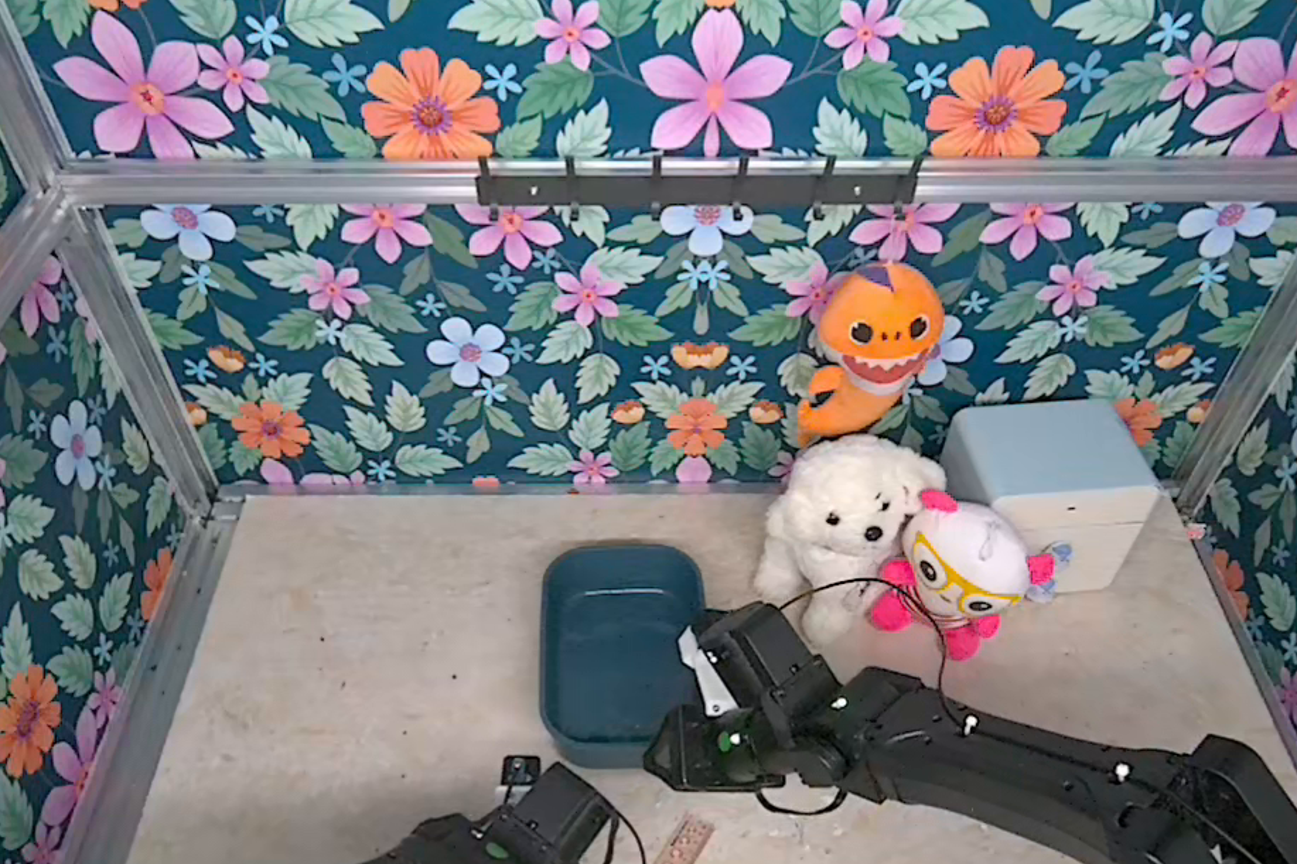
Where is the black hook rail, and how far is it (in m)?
(570, 190), 0.935 m
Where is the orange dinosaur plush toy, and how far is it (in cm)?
(883, 323), 98.3 cm
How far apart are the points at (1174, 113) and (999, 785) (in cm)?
68.8
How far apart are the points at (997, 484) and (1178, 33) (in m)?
0.41
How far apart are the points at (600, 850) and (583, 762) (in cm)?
22.6
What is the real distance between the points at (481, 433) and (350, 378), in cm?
16.0
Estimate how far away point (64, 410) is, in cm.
100.9
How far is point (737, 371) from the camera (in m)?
1.15
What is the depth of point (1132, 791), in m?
0.52
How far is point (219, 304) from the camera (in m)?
1.08
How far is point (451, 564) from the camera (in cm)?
116.3
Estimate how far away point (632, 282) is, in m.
1.06
